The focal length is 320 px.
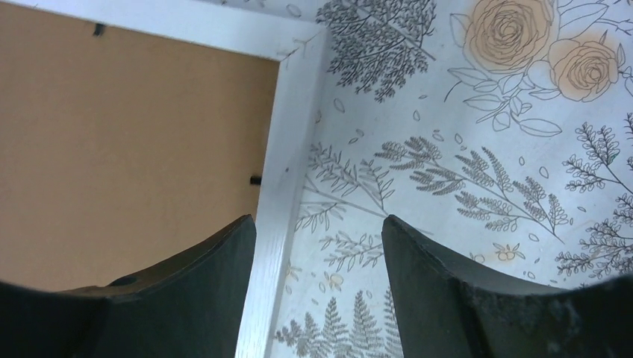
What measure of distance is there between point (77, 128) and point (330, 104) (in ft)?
0.445

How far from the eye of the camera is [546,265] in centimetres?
17.9

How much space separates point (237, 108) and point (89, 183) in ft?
0.314

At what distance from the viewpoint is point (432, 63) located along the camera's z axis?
6.20 inches

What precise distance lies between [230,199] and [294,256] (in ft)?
0.177

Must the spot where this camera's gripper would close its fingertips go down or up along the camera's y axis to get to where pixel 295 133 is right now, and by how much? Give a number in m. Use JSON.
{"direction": "up", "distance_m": 0.044}

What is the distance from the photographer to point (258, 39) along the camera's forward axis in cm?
15.0

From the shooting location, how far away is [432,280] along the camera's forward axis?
0.268 feet

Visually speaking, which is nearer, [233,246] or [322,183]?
[233,246]

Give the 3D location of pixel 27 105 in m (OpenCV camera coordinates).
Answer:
(-0.155, -0.041, 0.169)

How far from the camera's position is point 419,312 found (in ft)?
0.308

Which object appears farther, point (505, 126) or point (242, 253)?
point (505, 126)

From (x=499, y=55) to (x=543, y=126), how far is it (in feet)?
0.139

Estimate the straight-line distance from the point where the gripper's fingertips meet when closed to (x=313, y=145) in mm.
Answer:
47

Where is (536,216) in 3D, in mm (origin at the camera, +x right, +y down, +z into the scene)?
(117, 18, 172)

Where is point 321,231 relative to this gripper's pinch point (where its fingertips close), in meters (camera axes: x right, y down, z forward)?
(0.002, 0.011, 0.041)

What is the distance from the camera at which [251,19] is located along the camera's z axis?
0.148 meters

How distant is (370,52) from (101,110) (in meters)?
0.142

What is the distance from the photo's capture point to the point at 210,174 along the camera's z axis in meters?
0.172

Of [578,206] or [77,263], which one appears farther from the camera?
[77,263]

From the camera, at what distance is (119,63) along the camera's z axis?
160 mm

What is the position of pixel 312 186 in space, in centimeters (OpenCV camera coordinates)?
(-0.4, 0.2, 18.3)

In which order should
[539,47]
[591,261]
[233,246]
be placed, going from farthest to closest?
1. [591,261]
2. [539,47]
3. [233,246]

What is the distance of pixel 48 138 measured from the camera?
0.570ft

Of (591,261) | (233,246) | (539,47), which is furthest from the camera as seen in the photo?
(591,261)

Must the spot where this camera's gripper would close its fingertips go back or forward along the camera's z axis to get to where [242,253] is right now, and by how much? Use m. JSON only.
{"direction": "back", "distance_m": 0.025}

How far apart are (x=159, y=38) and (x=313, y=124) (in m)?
0.086
